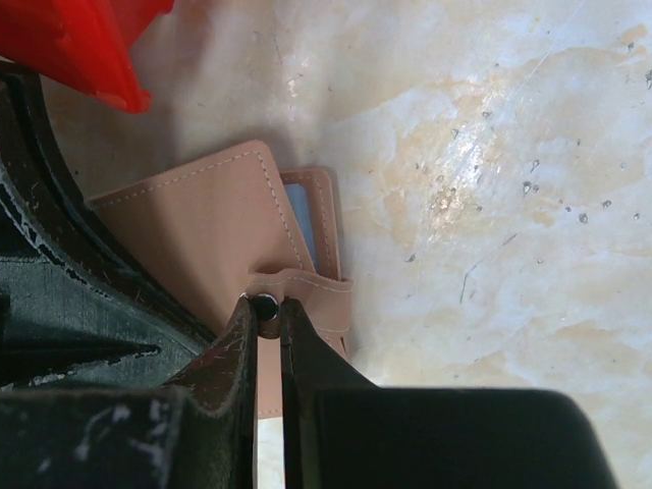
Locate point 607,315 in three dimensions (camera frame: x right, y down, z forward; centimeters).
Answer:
(9.7, 2.4, 16.0)

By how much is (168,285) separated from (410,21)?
0.112 m

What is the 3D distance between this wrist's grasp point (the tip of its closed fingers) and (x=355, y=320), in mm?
35

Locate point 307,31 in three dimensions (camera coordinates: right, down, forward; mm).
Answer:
(-6, -64, 131)

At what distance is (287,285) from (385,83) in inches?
2.75

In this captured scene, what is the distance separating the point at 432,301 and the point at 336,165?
6.0 cm

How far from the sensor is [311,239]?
15.1cm

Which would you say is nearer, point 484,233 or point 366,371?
point 484,233

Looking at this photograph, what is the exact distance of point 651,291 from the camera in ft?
0.508

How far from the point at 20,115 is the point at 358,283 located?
11.6cm

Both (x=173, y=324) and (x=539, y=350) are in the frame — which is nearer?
(x=173, y=324)

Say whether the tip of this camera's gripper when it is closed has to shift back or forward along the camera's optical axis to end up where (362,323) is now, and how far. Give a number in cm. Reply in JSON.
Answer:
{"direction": "forward", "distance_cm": 2.1}

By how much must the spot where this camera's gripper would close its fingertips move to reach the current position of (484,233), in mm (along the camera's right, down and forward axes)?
(70, -25, 4)

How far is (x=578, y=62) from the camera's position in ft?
0.426

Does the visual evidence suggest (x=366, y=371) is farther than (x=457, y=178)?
Yes

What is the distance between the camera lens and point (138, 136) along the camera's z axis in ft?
0.483

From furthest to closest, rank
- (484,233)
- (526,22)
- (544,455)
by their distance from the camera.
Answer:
(484,233), (526,22), (544,455)

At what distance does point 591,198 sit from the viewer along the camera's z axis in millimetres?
144

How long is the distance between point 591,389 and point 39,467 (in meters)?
0.191

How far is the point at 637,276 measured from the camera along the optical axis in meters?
0.153

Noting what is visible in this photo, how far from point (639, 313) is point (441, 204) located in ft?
0.257

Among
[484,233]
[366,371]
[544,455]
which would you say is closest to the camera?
[544,455]

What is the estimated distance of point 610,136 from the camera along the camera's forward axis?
137 millimetres

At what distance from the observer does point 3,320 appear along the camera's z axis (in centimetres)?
11.2

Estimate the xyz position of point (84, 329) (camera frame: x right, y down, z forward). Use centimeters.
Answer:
(-7.0, 2.5, 12.2)

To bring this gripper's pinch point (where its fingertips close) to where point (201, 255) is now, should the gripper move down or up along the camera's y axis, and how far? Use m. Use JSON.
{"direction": "up", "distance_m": 0.018}

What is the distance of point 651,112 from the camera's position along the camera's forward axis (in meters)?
0.134
